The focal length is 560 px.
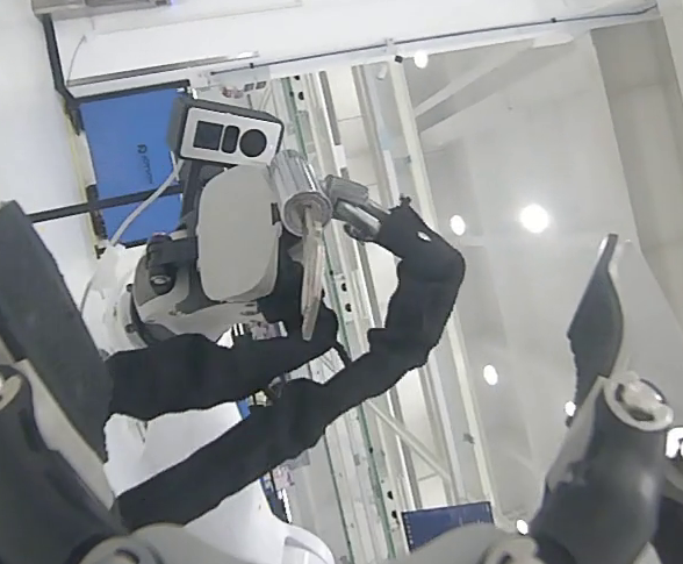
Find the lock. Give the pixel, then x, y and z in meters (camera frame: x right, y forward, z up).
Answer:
(293, 177), at (-0.018, 0.208, 0.040)

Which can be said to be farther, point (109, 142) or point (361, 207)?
point (109, 142)

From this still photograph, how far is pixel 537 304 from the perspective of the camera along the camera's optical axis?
16.661 feet

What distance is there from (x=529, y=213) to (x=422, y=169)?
1.082 meters

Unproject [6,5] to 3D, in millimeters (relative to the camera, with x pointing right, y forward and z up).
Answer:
(-2086, 3116, 1698)

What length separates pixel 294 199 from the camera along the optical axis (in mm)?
200

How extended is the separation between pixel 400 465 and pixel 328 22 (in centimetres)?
444.8

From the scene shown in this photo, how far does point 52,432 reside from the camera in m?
0.079

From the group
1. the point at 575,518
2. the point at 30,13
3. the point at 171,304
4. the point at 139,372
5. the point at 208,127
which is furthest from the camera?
the point at 30,13

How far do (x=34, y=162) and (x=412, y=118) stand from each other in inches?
134.80

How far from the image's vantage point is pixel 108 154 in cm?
400.6

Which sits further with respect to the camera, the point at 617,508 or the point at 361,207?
the point at 361,207

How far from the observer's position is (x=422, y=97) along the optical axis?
547.8 cm

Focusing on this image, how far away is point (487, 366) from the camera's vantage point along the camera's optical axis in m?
5.795

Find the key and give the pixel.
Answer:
[311, 277]

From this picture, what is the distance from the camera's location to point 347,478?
18.879ft

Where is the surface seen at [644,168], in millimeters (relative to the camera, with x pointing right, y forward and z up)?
(2275, 4118, 851)

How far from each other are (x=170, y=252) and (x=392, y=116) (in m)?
5.462

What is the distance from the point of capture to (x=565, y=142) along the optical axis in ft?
14.633
